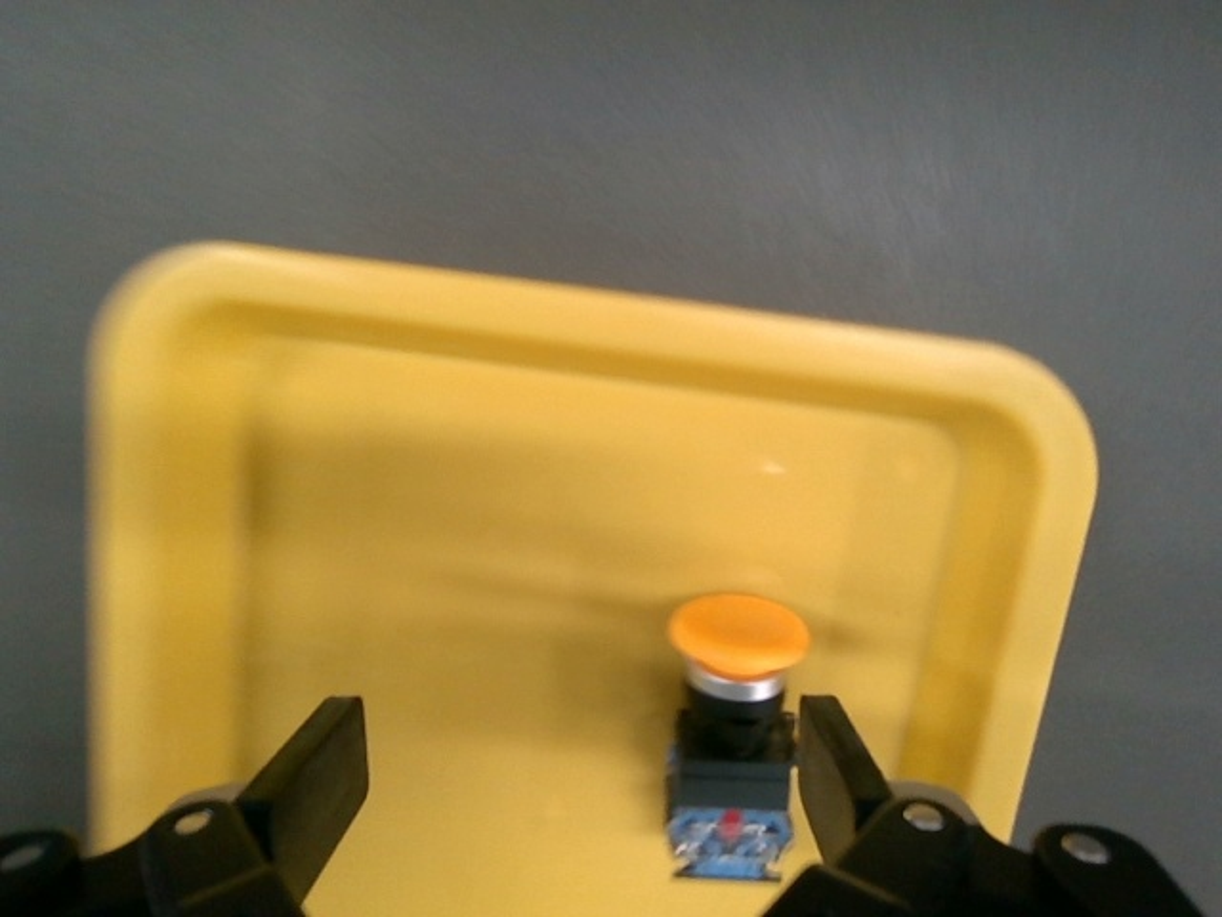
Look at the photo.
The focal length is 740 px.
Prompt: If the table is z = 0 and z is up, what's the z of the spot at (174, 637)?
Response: Measured up from the table, the spot at (174, 637) is at 2.2 cm.

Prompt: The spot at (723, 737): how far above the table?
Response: The spot at (723, 737) is 3.1 cm above the table.

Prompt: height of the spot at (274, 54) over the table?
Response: Relative to the table, the height of the spot at (274, 54) is 0.0 cm.

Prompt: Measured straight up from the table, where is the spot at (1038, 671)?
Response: Measured up from the table, the spot at (1038, 671) is at 2.7 cm.

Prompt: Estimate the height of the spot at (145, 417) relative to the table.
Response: Measured up from the table, the spot at (145, 417) is at 2.9 cm.

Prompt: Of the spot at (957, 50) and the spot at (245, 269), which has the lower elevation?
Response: Of the spot at (957, 50) and the spot at (245, 269), the spot at (957, 50) is lower.

